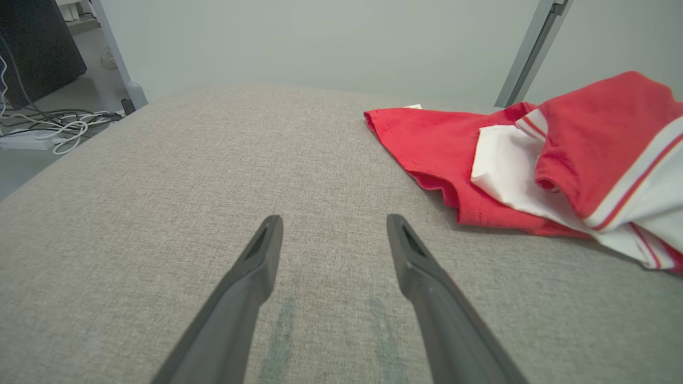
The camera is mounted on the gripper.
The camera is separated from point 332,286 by 14.8 centimeters.
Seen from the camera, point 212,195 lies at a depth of 19.4 centimeters.
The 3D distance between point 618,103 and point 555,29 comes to 55.2 centimeters.
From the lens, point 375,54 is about 60.1 centimeters away.
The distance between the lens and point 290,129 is 27.1 centimeters.
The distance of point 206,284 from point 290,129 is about 17.7 centimeters.
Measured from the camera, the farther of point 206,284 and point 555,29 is point 555,29.
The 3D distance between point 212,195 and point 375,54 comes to 56.0 centimeters.
